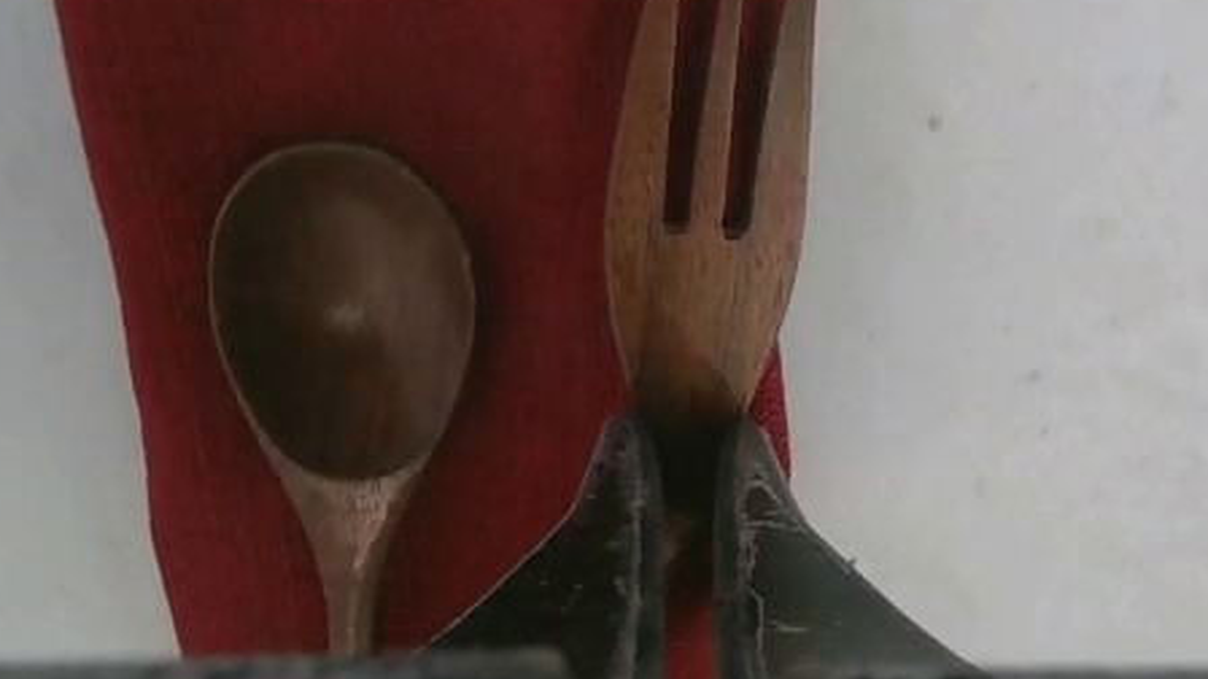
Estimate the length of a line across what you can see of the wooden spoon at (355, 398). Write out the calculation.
Actual size ≈ 2.8 cm
Endpoints: (238, 398), (457, 398)
Apparent size = 457 - 238 = 219 px
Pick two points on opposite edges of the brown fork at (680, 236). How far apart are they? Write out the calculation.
Actual size ≈ 2.2 cm
Endpoints: (608, 233), (799, 243)
Apparent size = sqrt((799 - 608)^2 + (243 - 233)^2) = 191 px
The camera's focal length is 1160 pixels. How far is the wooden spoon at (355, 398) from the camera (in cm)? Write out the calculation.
Distance from the camera = focal length * actual size / apparent size = 1160 * 2.8 / 219 = 14.8 cm
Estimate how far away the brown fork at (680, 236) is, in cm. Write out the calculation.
Distance from the camera = focal length * actual size / apparent size = 1160 * 2.2 / 191 = 13.4 cm
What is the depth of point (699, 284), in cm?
13.5
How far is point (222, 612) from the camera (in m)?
0.17
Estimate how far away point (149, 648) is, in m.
0.21
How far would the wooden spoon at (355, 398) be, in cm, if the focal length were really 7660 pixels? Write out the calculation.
Distance from the camera = focal length * actual size / apparent size = 7660 * 2.8 / 219 = 97.9 cm
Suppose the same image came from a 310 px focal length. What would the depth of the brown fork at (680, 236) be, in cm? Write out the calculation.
Distance from the camera = focal length * actual size / apparent size = 310 * 2.2 / 191 = 3.6 cm
